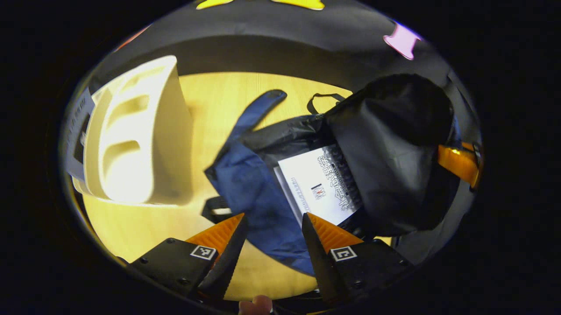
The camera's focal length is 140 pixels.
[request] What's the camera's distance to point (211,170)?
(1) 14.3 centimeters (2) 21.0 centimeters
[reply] (2)
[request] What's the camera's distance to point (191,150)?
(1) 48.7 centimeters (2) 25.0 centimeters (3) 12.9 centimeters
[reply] (2)
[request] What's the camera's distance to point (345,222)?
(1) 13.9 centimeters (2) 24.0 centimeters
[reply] (2)
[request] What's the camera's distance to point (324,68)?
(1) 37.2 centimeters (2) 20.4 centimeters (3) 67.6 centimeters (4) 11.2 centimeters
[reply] (1)
